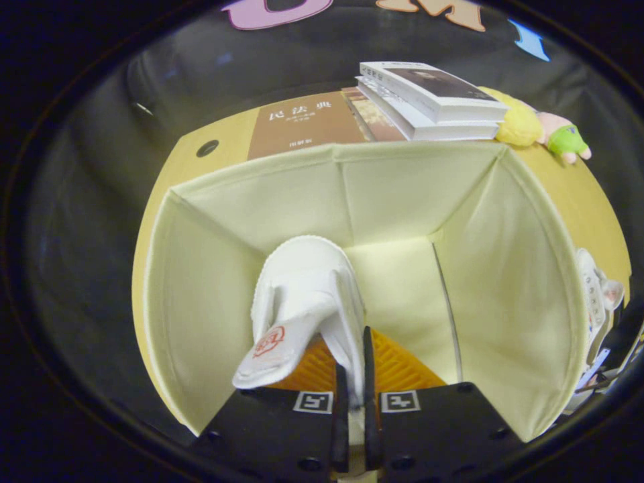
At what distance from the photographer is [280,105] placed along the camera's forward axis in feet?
1.20

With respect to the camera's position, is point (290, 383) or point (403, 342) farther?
point (403, 342)

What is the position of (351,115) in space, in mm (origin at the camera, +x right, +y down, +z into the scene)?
(39, -238, 305)

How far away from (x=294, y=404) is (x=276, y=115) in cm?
45.1

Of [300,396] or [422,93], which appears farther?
[422,93]

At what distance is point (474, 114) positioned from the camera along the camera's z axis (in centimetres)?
20.5

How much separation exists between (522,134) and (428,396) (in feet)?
1.57

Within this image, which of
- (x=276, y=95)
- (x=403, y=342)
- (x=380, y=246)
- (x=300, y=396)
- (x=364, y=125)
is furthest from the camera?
(x=276, y=95)

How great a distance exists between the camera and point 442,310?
0.19 m

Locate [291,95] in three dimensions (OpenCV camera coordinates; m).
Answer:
(-0.123, -0.530, 0.547)

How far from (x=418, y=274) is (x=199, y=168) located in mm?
475

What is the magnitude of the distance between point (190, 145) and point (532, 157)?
84.0 centimetres

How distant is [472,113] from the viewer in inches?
7.99

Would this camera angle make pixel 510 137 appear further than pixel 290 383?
Yes

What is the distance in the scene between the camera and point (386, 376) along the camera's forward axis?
0.252 ft

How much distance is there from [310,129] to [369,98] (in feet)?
0.48

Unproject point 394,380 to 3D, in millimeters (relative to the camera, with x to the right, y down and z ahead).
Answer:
(28, 69, 73)

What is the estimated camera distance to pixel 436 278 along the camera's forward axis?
205 millimetres

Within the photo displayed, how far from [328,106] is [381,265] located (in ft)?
1.09

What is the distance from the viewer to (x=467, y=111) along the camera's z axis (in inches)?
7.90

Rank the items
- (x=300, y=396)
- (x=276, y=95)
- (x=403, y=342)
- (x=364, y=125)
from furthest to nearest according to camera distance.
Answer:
1. (x=276, y=95)
2. (x=364, y=125)
3. (x=403, y=342)
4. (x=300, y=396)

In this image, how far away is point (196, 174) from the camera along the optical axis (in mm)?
394

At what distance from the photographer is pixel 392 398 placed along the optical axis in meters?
0.06
